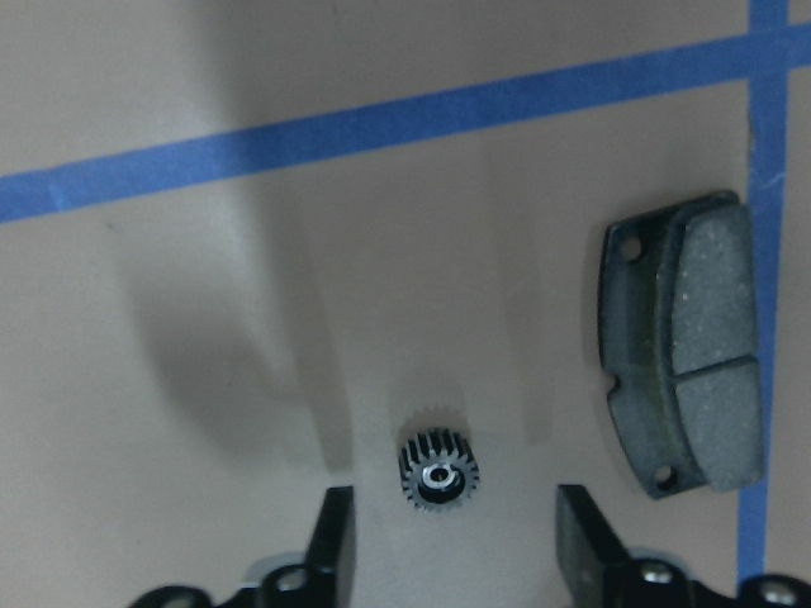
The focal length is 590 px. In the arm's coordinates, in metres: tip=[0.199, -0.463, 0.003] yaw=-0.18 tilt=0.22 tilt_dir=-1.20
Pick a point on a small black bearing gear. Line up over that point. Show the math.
Small black bearing gear: pixel (437, 462)
Spot straight below the gripper: (452, 508)
Error right in the picture ≈ -0.004 m
Error up in the picture ≈ 0.015 m
Picture right, in the arm's axes = (cos(yaw), sin(yaw)) = (cos(-0.18), sin(-0.18)) = (0.984, -0.179)
Picture up, in the arm's axes = (-sin(yaw), cos(yaw)) = (0.179, 0.984)
Move = error right × picture right + error up × picture up = -0.004 × (0.984, -0.179) + 0.015 × (0.179, 0.984) = (-0.001, 0.015) m
Goal = tip + move = (0.199, -0.463) + (-0.001, 0.015) = (0.198, -0.448) m
Distance to move = √((-0.001)² + 0.015²) = 0.015 m
Lined up before the move (within 0.02 m)? 0.015 < 0.02, so yes
